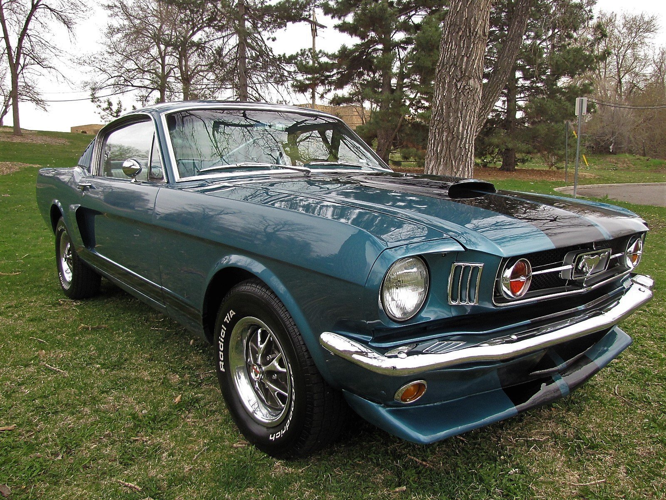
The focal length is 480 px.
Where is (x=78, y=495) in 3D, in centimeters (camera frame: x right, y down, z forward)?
(-101, 97, 190)

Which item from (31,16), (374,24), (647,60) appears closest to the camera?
(374,24)

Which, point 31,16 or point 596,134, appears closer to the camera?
point 31,16

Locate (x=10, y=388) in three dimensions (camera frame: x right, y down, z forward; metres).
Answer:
(-1.83, 0.79, 2.72)

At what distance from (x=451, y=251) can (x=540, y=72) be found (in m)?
22.0

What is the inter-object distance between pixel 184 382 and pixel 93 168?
7.12ft

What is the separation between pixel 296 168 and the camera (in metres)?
2.99

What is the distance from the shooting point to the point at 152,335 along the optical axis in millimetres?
3518

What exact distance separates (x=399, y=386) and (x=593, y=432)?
1328 millimetres

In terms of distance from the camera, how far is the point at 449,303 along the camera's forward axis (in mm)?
1717

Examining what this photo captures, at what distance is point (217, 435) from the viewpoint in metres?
2.30

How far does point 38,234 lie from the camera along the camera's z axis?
23.9ft

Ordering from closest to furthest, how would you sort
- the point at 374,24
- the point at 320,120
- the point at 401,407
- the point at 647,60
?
the point at 401,407
the point at 320,120
the point at 374,24
the point at 647,60

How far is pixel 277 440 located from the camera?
2.03 metres

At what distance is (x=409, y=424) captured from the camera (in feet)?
5.41

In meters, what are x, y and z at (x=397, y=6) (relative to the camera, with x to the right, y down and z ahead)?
(2.46, -9.26, 18.16)

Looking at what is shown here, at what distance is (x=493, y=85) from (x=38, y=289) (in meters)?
5.98

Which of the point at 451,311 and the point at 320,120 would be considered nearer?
the point at 451,311

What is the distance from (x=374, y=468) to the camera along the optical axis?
2037 millimetres

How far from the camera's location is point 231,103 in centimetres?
322

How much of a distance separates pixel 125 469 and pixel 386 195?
169cm

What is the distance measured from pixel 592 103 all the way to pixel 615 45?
738 inches

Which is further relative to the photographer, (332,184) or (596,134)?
(596,134)
